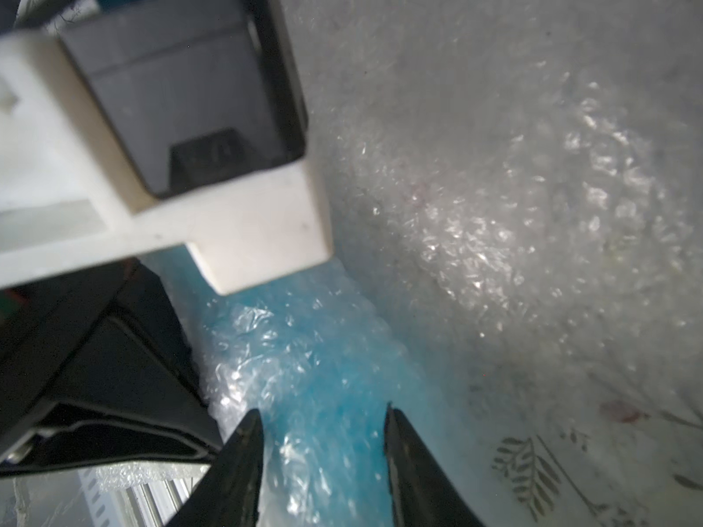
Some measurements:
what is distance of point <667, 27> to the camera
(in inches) 4.2
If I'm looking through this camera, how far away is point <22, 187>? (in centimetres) 5.5
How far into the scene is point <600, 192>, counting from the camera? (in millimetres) 114
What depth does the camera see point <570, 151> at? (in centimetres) 11.7
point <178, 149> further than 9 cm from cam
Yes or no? no
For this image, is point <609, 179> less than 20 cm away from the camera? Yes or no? yes
